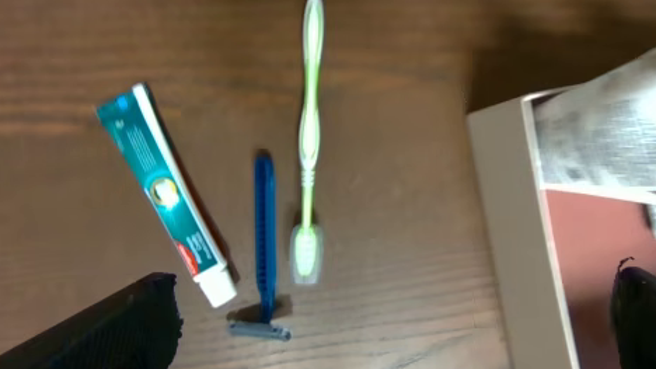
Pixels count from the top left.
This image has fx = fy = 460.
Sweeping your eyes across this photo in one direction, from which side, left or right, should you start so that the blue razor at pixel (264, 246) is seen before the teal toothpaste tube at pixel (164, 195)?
right

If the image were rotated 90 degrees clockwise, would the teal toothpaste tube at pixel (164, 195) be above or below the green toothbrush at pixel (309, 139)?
above

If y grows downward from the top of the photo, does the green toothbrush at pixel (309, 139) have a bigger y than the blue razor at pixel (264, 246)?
no

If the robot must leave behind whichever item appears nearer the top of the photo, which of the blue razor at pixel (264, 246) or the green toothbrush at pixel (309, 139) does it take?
the blue razor

